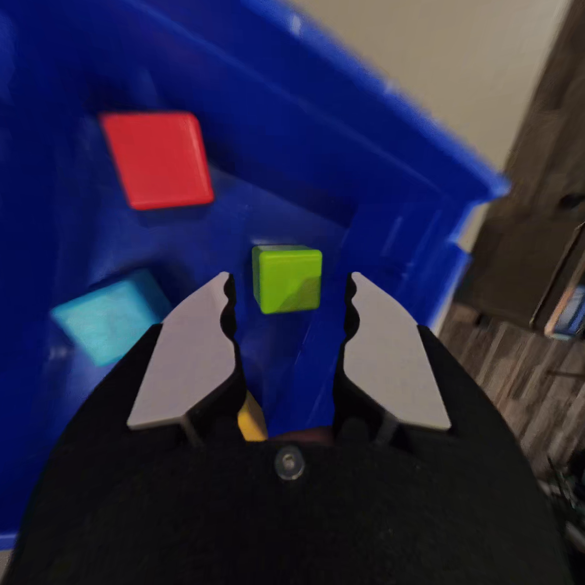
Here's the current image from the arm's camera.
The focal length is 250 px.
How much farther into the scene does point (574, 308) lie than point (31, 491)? Point (574, 308) is farther by 76 cm.
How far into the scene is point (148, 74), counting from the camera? Estimated at 11 cm.
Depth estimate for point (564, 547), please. I'd say 193 cm.
